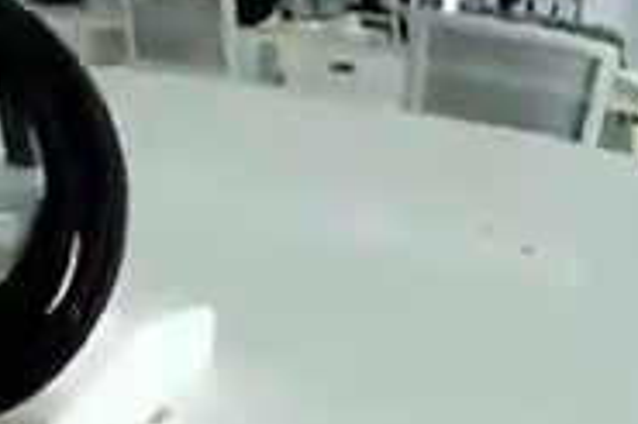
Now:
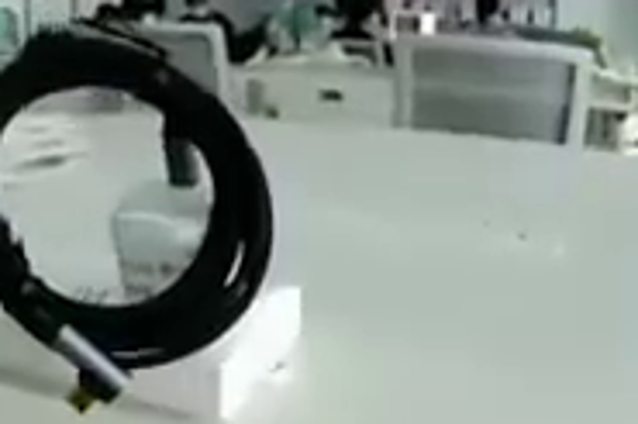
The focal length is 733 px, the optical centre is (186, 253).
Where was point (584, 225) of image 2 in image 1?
[592, 241]
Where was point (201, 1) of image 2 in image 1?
out of view
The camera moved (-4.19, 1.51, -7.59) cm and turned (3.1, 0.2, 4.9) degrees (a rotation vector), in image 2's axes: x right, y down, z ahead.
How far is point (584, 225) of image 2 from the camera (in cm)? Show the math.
Match in image 1: (592, 241)
Lens distortion: too large to triangulate
Depth ≈ 54.1 cm
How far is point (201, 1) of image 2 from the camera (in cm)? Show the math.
Match in image 1: out of view, so can't triangulate
Depth ≈ 504.3 cm
